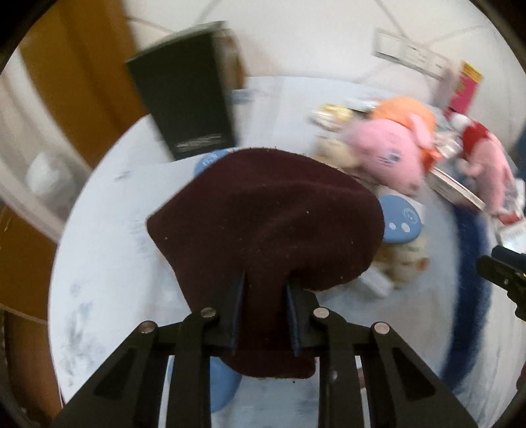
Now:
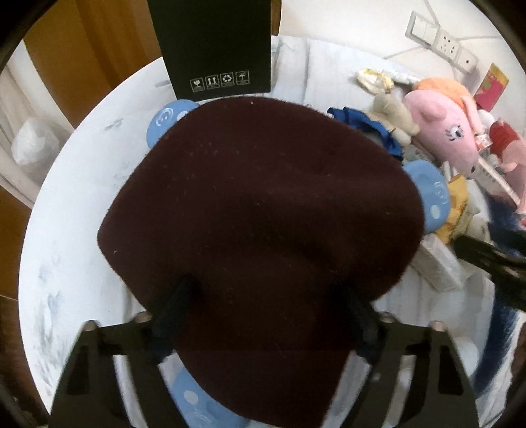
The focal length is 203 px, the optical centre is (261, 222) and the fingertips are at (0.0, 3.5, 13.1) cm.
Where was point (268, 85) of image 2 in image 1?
[234, 141]
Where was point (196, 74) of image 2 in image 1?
[182, 140]
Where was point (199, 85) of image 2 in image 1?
[185, 147]
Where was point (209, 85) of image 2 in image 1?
[192, 146]
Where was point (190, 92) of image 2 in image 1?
[179, 152]
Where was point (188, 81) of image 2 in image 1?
[176, 145]
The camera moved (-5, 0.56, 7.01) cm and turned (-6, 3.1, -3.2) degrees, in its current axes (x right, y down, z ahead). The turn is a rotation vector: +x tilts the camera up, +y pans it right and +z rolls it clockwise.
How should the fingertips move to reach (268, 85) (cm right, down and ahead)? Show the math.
In image 1: (234, 141)
Lens distortion: too large to triangulate
Depth ≈ 19.4 cm
Right of the camera ≈ 0.8 cm
Down from the camera ≈ -15.8 cm
Offset = (right, down, depth) - fingertips = (0.8, -15.8, 19.4) - (0.0, 3.5, 13.1) = (0.8, -19.3, 6.3) cm
Between the fingers? no
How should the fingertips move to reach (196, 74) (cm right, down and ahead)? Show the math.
In image 1: (182, 140)
Lens distortion: too large to triangulate
Depth ≈ 16.5 cm
Right of the camera ≈ -6.9 cm
Down from the camera ≈ -15.7 cm
Offset = (right, down, depth) - fingertips = (-6.9, -15.7, 16.5) - (0.0, 3.5, 13.1) = (-6.9, -19.2, 3.4) cm
Between the fingers? no
